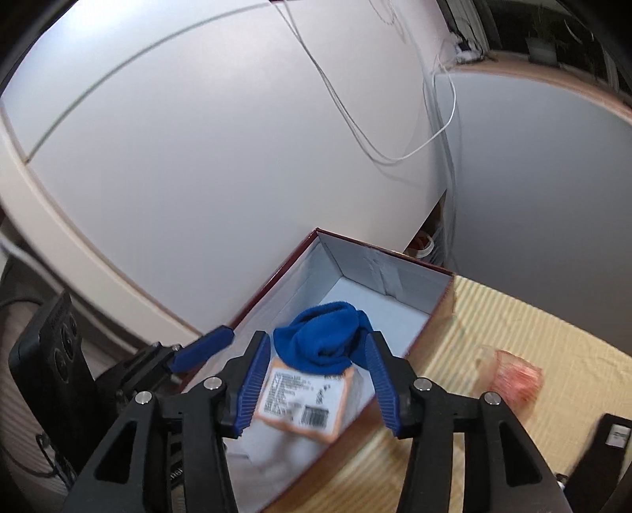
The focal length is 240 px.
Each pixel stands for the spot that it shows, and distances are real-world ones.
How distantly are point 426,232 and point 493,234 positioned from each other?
0.200 m

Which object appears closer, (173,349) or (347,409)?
(173,349)

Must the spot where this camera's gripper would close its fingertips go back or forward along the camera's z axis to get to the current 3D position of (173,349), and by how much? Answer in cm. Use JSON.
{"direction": "forward", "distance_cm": 2.6}

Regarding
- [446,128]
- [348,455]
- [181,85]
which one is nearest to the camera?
[181,85]

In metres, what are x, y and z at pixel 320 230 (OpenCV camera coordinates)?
(0.003, -0.053, 0.302)

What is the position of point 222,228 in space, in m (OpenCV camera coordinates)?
(-0.097, -0.045, 0.233)

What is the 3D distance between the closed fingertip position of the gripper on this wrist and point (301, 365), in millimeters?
130

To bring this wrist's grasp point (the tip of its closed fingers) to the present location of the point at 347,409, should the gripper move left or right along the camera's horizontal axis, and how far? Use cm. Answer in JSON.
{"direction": "right", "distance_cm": 2.8}

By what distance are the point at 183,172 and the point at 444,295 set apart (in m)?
0.254

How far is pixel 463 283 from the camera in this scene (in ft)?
0.904

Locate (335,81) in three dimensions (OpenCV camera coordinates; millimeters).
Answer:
(23, -249, 242)

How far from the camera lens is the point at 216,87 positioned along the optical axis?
168 millimetres

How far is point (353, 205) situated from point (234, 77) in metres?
0.241

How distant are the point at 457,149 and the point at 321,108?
384 millimetres

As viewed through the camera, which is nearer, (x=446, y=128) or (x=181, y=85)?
(x=181, y=85)

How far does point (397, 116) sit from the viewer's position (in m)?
0.336

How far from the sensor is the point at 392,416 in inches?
2.70

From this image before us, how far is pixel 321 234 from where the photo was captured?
304 millimetres

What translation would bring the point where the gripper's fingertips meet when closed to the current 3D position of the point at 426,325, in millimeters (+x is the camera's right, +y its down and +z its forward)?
(84, 4, 45)

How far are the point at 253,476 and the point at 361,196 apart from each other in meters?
0.423

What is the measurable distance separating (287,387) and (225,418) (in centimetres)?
19.6

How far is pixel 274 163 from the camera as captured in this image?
24.3 cm

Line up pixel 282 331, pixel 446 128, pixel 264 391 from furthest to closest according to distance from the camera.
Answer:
pixel 446 128, pixel 282 331, pixel 264 391

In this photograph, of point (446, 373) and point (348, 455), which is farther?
point (446, 373)

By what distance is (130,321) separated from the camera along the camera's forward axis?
18.5cm

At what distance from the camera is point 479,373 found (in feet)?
0.662

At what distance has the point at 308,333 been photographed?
24.4 centimetres
